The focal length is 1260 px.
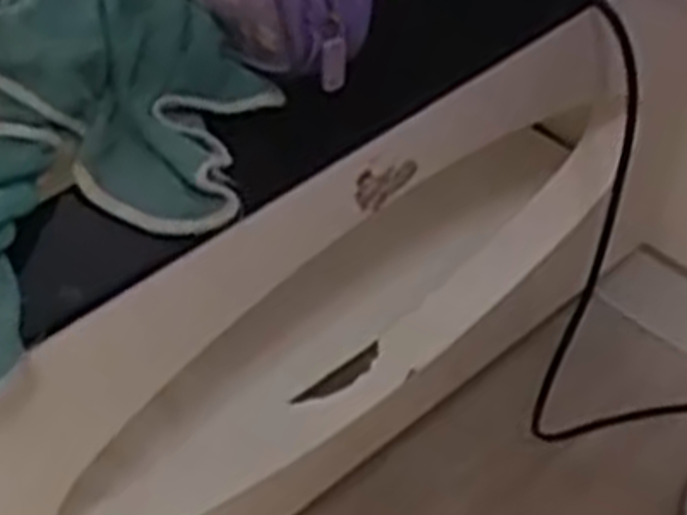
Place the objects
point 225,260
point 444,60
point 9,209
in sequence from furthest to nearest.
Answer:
point 444,60 → point 225,260 → point 9,209

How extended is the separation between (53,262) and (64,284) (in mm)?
16

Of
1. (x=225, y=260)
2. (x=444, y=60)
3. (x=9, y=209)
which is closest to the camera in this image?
(x=9, y=209)

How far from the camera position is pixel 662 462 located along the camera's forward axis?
100.7 centimetres

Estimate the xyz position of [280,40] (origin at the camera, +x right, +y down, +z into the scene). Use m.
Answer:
(-0.032, -0.109, 0.634)

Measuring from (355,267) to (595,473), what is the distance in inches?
9.52

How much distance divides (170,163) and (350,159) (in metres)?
0.108

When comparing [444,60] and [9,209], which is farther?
[444,60]

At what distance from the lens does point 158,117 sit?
2.077 feet

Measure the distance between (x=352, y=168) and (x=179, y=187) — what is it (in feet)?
0.374

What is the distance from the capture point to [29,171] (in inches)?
23.89

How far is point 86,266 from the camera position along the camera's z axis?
57.6 cm

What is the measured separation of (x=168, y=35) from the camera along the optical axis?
2.123 feet

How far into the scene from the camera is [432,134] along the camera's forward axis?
0.827 metres

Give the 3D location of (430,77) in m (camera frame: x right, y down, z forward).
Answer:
(0.062, -0.129, 0.919)

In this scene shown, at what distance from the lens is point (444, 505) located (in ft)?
3.102

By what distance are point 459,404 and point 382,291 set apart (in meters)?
0.110

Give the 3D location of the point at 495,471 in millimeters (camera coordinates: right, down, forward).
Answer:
(115, 162, 967)

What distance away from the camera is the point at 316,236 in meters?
0.710

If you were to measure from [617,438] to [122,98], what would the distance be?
55.2cm

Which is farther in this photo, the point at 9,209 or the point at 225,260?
the point at 225,260

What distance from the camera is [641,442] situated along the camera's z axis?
101.8 centimetres
